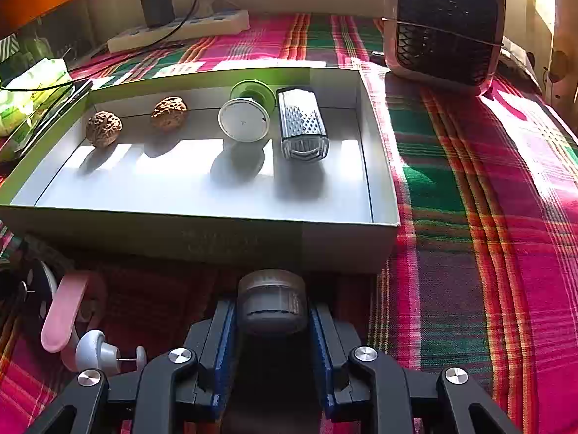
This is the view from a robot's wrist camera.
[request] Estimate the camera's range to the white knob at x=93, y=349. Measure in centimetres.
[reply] I'd say 10 centimetres.
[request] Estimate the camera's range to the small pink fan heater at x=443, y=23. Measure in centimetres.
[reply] I'd say 19 centimetres.
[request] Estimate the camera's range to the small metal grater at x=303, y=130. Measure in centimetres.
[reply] I'd say 17 centimetres.
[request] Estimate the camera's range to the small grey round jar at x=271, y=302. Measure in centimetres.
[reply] I'd say 10 centimetres.
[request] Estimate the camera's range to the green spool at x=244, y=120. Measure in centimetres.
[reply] I'd say 19 centimetres.
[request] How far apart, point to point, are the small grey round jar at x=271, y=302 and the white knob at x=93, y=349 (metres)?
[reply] Around 0.07 metres, point to point.
